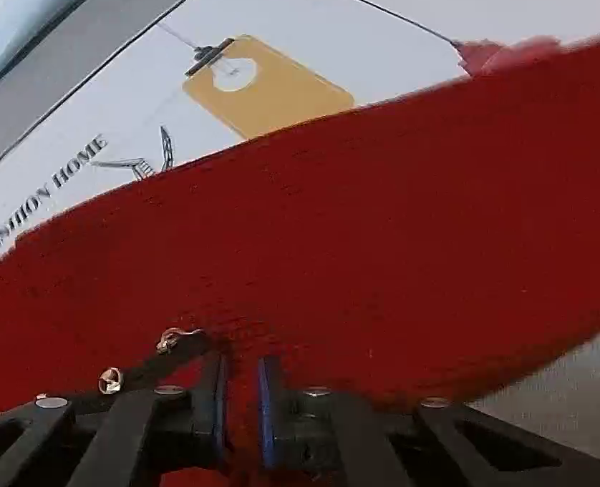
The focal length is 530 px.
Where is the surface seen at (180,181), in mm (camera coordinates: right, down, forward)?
(-62, -32, 274)

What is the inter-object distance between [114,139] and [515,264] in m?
0.260

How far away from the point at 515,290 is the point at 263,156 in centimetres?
13.8

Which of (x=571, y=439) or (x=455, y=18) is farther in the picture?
(x=455, y=18)

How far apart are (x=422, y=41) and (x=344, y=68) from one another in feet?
0.164

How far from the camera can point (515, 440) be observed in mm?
79

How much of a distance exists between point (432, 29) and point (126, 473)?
0.303 m

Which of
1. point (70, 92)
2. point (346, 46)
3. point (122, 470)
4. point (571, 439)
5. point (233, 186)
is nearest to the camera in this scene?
point (122, 470)

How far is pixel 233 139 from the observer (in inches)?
12.02

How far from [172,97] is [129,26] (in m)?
0.114

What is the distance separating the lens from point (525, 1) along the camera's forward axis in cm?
29.1

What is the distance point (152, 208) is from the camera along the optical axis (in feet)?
0.885

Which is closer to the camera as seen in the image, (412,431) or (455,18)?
(412,431)

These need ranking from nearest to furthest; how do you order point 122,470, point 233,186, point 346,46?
point 122,470
point 233,186
point 346,46

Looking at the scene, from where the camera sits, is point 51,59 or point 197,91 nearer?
point 197,91

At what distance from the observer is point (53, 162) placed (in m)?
0.348

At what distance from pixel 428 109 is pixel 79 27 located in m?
0.336

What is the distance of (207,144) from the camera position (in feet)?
1.017

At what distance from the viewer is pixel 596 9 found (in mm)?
273

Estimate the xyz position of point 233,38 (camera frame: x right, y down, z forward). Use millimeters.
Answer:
(-44, -142, 351)

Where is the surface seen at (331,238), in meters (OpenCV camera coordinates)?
(0.014, -0.002, 0.235)

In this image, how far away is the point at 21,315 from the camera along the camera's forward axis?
254 mm

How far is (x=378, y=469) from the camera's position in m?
0.071
